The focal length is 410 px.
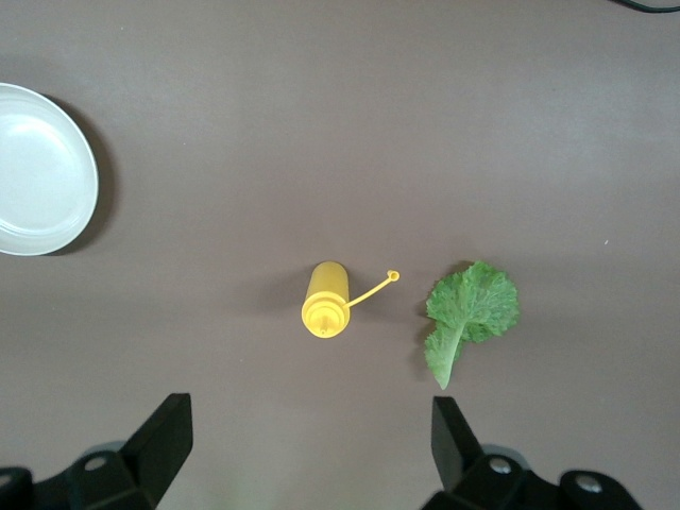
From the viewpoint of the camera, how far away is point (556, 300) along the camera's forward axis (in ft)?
1.81

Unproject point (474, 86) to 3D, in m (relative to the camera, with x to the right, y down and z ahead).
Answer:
(0.157, -0.203, 0.488)

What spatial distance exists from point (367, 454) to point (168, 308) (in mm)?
352

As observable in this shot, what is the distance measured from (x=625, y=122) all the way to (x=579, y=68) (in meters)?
0.09

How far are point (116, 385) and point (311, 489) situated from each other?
323 mm

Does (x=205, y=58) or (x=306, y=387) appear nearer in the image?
(x=205, y=58)

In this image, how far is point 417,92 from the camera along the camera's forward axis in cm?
48.8

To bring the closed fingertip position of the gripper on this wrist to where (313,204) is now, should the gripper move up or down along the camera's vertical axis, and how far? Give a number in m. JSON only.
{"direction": "up", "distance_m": 0.125}

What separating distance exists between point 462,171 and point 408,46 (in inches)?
6.34

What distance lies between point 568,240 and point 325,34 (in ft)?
1.30

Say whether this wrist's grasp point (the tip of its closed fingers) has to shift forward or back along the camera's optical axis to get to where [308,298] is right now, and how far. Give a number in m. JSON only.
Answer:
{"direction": "forward", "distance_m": 0.245}

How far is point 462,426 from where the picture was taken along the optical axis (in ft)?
0.41

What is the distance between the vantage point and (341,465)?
60.7 cm

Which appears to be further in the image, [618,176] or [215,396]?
[215,396]

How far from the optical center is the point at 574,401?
0.59m

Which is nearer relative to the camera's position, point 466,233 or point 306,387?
point 466,233

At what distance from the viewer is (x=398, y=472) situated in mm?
610

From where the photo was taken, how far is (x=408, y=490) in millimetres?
618

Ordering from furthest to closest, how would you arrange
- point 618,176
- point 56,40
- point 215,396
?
1. point 215,396
2. point 618,176
3. point 56,40

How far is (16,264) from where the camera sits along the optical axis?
531 millimetres

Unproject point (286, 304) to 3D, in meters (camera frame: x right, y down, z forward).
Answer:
(-0.075, 0.063, 0.548)

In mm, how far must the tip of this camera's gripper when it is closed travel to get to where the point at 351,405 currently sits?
447

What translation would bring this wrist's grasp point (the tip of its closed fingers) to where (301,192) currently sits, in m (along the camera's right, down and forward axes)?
(-0.041, -0.140, 0.350)

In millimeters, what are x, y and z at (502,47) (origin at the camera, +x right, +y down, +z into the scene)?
(187, -246, 478)

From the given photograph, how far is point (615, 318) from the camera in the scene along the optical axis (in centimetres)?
55.7

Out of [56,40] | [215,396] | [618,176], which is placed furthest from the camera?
[215,396]

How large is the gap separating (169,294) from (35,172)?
0.22m
